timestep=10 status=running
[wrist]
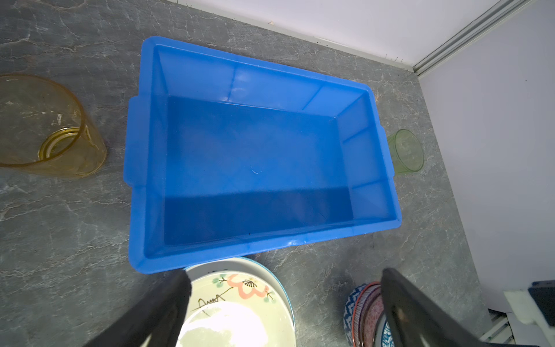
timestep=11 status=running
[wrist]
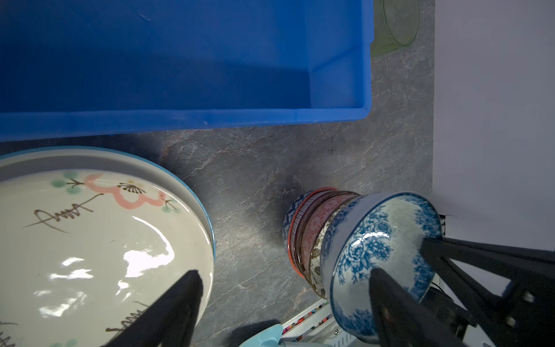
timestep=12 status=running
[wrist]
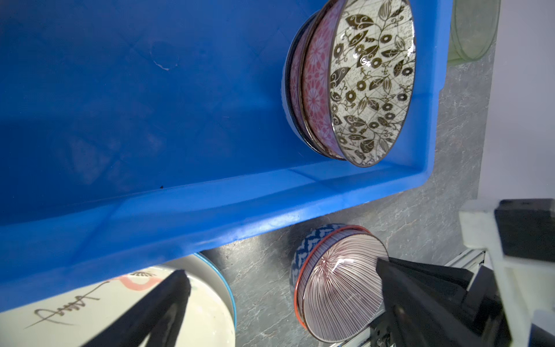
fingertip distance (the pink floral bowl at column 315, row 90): 10.3 cm
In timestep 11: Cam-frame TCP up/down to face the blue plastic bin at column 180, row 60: up
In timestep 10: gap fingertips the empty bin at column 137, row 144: 19.2 cm
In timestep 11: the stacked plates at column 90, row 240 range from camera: 16.6 cm
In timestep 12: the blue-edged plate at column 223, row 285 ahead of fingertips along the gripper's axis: 5.4 cm
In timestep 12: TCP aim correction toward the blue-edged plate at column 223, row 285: 5.1 cm to the left, 7.9 cm down
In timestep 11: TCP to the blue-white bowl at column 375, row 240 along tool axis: 8.9 cm
